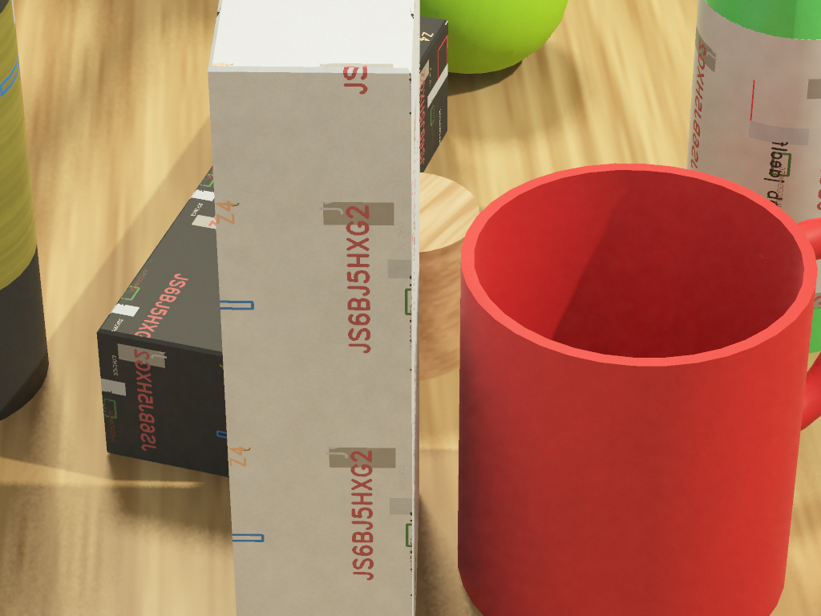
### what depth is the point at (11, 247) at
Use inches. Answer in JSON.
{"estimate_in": 27.0}

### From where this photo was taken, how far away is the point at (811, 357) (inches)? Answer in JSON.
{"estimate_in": 28.8}

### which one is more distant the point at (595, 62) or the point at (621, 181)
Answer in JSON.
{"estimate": "point at (595, 62)"}

